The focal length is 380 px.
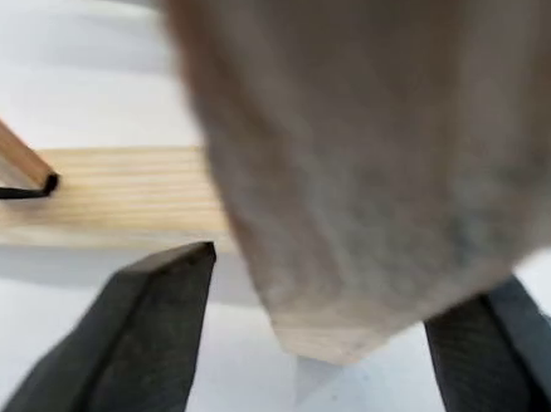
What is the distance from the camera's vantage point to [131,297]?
2.54 inches

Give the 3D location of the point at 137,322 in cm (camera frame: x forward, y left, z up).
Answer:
(6.1, 2.3, -1.9)

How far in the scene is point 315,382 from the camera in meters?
0.135

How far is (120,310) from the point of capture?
0.203 ft

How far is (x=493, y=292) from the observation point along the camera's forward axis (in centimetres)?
6.6

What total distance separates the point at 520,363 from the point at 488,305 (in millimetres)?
11

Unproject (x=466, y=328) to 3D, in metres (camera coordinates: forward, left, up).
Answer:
(0.068, -0.035, -0.022)

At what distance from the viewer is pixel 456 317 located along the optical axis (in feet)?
0.232

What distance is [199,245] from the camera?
0.096 metres

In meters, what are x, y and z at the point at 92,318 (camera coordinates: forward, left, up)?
(0.062, 0.030, -0.019)

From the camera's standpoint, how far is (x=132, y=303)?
6.3 centimetres

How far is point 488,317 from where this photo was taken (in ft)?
0.199

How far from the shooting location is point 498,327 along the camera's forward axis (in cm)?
5.9
